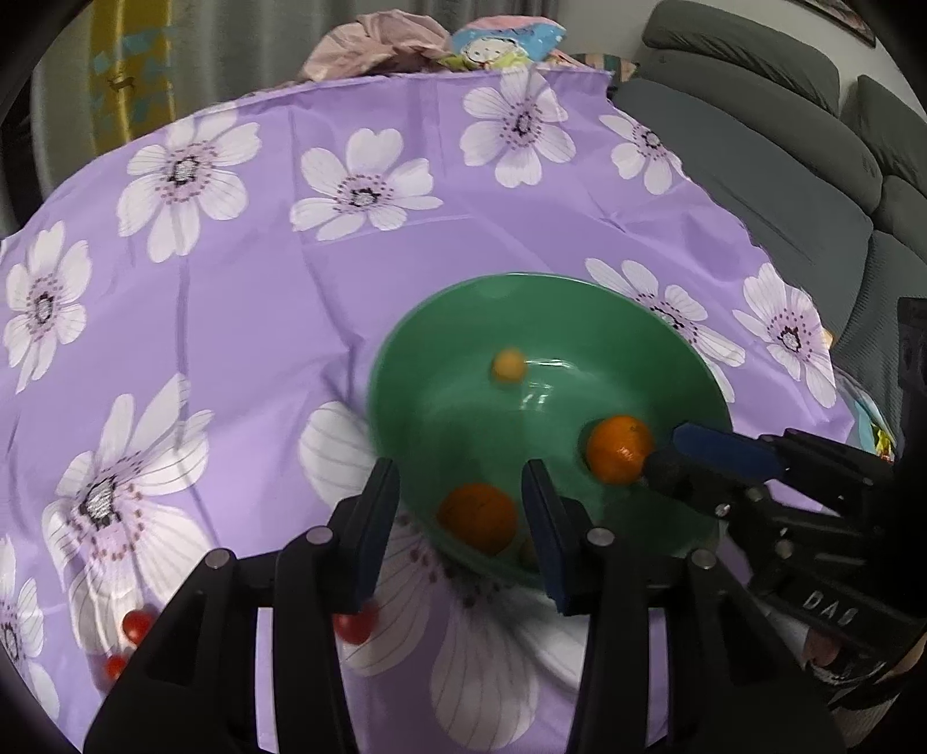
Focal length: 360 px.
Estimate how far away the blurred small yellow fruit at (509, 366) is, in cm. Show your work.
Actual size ~ 2.8 cm
Edge pixels: (491, 366), (528, 366)
Apparent size = 528 - 491 = 37 px
Distance = focal length * actual size / apparent size = 360 * 2.8 / 37 = 27.2 cm
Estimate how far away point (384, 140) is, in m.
0.469
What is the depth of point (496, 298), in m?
0.243
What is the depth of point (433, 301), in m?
0.215
